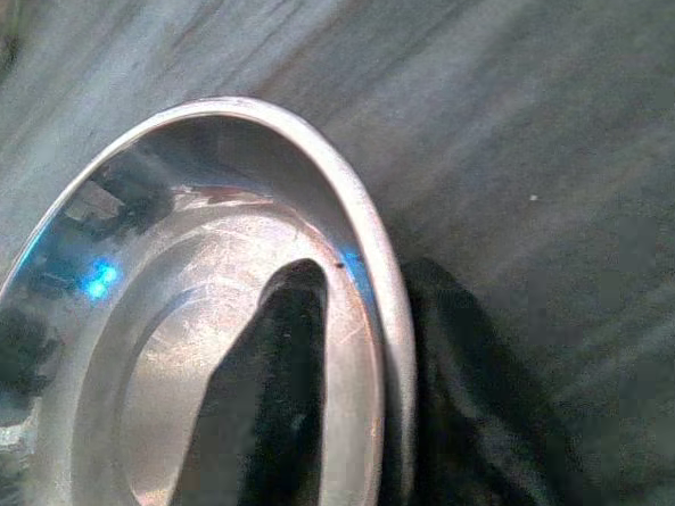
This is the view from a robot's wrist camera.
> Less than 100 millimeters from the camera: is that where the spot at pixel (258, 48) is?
no
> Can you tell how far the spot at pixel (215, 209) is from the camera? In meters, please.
around 0.161 meters
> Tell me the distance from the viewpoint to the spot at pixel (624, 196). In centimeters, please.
around 8.6 centimeters
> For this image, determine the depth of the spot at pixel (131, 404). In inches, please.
around 6.4 inches
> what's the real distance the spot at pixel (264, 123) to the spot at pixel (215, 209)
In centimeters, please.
around 5.0 centimeters
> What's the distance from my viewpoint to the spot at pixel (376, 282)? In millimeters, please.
around 80 millimeters
